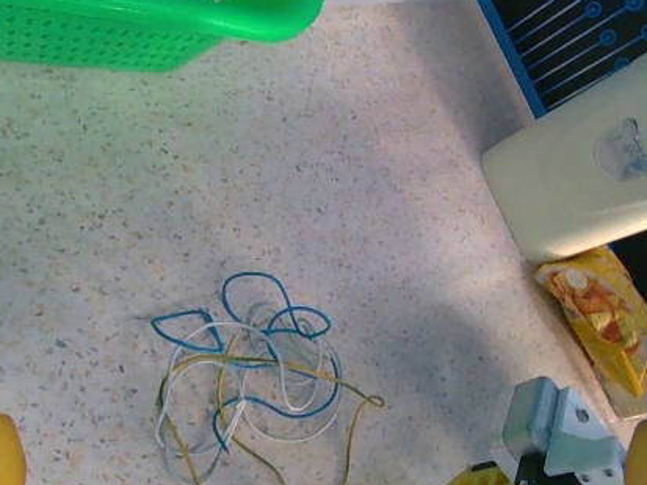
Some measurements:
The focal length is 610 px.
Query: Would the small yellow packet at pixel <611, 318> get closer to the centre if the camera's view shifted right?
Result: yes
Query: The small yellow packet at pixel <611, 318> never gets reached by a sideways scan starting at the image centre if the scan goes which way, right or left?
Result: left
